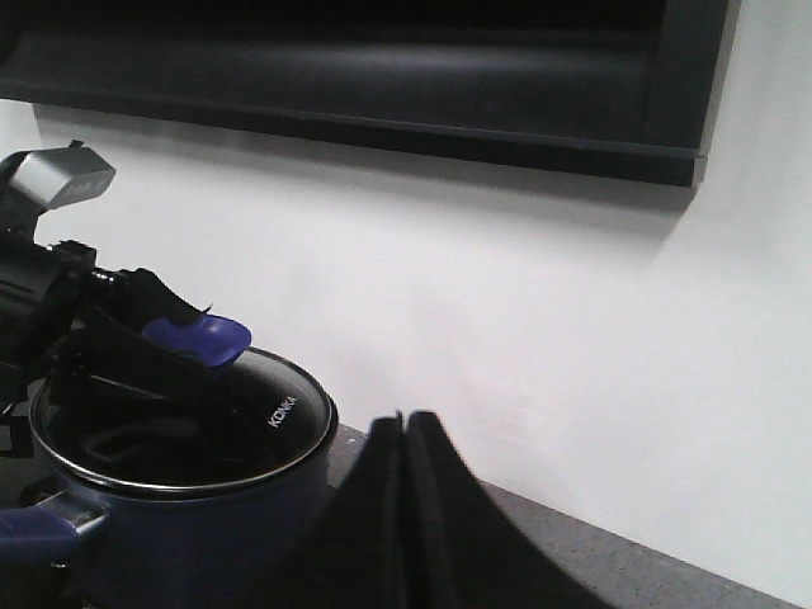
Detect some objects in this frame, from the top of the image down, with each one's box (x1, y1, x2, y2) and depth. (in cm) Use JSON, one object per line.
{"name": "black range hood", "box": [0, 0, 740, 187], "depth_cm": 42.0}
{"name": "black pot lid", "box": [30, 349, 337, 495], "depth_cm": 39.1}
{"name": "dark blue cooking pot", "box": [0, 349, 337, 609], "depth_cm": 31.1}

